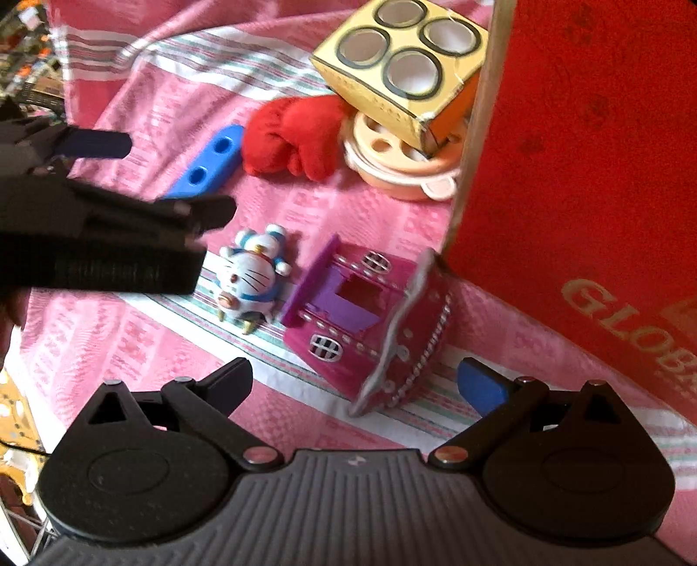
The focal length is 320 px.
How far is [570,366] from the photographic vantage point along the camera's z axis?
218mm

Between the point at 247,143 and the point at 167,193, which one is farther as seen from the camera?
the point at 167,193

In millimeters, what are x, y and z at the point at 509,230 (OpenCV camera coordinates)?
(85, -29, 166)

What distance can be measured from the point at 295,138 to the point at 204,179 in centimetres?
10.8

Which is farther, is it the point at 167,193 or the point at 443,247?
the point at 167,193

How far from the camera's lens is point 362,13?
0.178m

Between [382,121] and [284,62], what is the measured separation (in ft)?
0.646

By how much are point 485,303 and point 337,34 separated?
0.232m

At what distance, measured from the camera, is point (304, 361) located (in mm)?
230

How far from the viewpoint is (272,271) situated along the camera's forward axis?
0.826ft

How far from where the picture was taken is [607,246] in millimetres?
123

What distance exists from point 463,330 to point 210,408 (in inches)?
8.03

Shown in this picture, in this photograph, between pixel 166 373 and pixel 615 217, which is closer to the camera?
pixel 615 217

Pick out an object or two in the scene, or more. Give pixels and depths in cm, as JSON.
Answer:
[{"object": "red cardboard box", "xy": [588, 174], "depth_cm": 10.1}, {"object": "tipped pink toy house", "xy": [370, 314], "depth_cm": 21.7}, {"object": "yellow box", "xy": [401, 61], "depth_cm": 17.6}]

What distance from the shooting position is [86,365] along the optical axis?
251mm

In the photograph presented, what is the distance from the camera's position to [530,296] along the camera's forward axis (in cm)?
20.7

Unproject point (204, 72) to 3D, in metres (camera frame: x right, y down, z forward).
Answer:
(-0.183, -0.252, 0.300)

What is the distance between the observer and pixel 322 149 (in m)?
0.245
